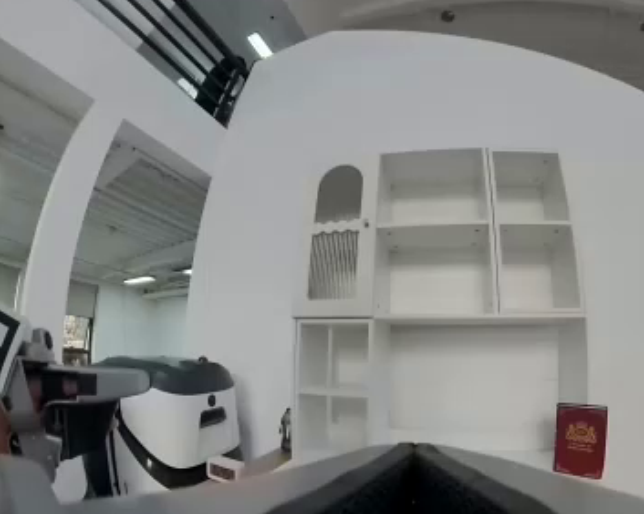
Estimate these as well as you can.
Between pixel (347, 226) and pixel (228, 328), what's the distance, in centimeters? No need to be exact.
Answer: 98
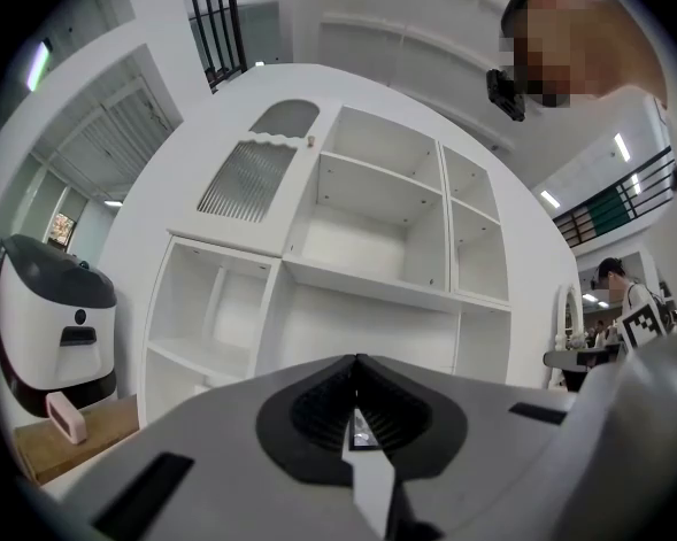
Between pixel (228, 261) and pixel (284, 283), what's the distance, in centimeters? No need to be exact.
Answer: 15
